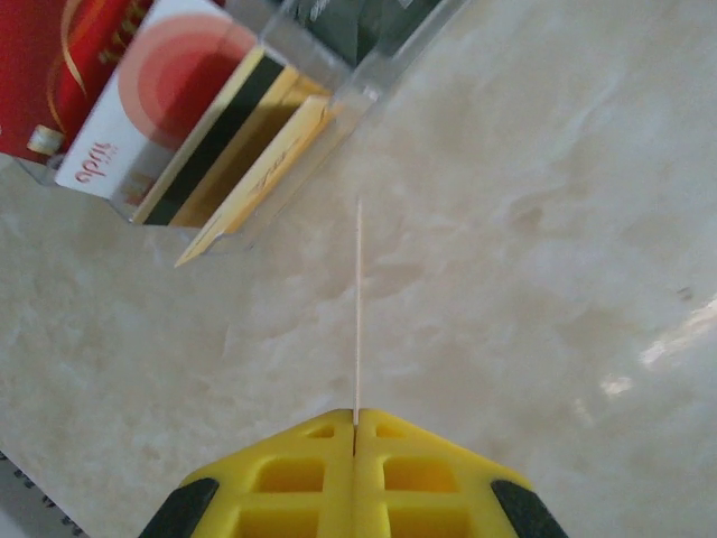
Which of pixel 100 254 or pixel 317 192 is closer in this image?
pixel 317 192

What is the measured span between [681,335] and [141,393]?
28.4cm

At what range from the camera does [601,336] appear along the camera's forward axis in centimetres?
18.5

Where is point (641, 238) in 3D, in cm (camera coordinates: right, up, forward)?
(11.5, 1.4, 17.2)

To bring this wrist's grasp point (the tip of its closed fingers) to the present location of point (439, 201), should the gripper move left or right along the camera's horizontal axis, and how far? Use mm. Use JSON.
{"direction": "right", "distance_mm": 38}

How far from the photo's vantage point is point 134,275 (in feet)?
0.820

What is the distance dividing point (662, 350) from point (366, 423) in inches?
6.25

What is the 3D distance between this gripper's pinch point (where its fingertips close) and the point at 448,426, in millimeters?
137

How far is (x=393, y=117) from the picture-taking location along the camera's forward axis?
18.9 cm

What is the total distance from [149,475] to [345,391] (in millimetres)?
160

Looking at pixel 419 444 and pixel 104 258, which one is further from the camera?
pixel 104 258

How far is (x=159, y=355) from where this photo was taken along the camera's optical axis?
0.259 m

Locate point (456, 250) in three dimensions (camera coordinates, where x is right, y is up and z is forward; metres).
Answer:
(0.046, 0.010, 0.195)

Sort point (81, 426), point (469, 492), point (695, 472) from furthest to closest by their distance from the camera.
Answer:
point (81, 426), point (695, 472), point (469, 492)

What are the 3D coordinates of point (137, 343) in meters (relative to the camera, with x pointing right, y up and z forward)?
(-0.128, -0.042, 0.262)

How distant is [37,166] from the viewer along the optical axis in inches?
6.30

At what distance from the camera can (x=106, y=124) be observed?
15.1cm

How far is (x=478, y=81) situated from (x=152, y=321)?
0.694ft

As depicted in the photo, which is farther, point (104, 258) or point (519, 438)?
point (104, 258)

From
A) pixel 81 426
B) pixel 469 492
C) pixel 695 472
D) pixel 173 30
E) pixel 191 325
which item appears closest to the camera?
pixel 469 492

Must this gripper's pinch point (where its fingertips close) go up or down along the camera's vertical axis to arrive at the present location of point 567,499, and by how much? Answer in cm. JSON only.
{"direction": "down", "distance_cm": 7.3}

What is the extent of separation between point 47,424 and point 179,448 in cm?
11.1

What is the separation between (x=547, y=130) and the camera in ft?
0.567

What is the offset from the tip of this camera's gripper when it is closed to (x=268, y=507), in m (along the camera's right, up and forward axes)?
(-0.012, 0.003, -0.036)

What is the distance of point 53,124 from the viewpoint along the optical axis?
0.152 m

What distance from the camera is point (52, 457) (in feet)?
1.026

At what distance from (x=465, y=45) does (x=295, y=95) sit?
7.1cm
